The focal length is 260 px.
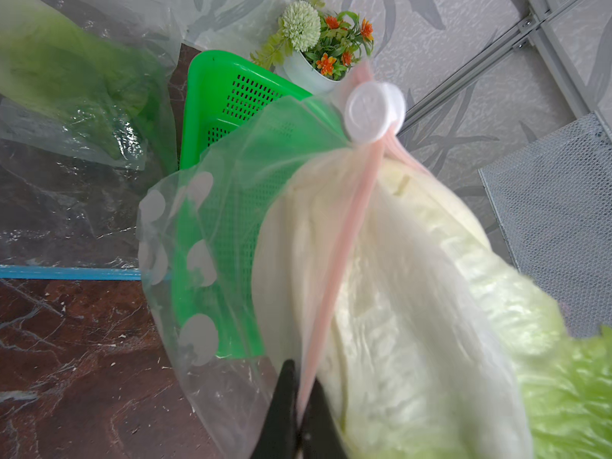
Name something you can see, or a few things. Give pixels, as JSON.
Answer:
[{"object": "bag", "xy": [214, 190]}, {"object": "pink zip strip", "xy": [337, 259]}]

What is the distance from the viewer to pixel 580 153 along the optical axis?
486 millimetres

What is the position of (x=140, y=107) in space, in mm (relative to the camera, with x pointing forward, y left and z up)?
(284, 186, 128)

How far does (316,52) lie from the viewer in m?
0.447

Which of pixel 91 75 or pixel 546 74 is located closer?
pixel 91 75

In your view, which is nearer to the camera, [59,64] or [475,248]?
[475,248]

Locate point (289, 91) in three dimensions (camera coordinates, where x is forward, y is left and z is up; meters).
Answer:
(0.423, 0.027, 0.214)

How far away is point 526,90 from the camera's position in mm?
579

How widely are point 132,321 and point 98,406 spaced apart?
0.077 m

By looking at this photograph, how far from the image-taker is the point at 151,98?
29.6 cm

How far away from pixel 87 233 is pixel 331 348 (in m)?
0.324

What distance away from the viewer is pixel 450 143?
0.706 meters

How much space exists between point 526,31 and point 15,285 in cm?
92.7

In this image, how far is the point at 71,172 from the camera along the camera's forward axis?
0.966ft

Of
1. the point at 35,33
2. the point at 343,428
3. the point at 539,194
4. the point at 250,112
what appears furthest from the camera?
the point at 539,194

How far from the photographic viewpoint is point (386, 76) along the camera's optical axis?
64.6 cm

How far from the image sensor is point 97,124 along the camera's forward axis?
0.262 metres

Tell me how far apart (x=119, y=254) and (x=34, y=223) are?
81 mm
